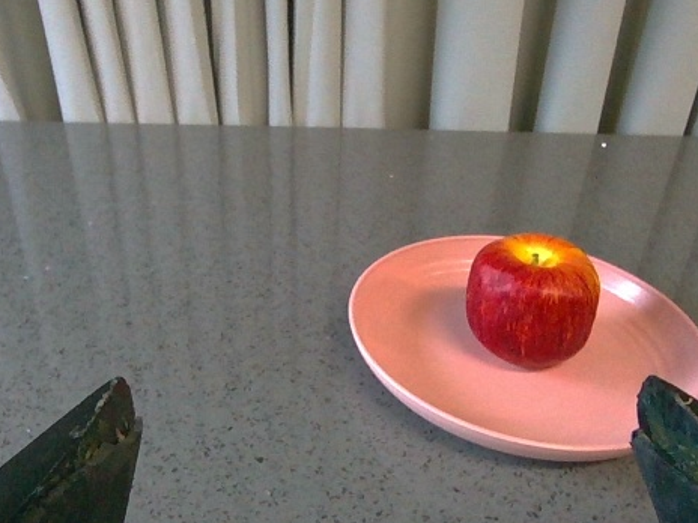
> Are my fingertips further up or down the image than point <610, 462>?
Up
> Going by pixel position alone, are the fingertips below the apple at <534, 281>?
Yes
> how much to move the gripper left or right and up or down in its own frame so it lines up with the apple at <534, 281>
Right 4 in and down 4 in
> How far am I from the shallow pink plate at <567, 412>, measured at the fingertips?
Roughly 10 in
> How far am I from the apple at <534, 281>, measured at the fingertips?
Roughly 9 in
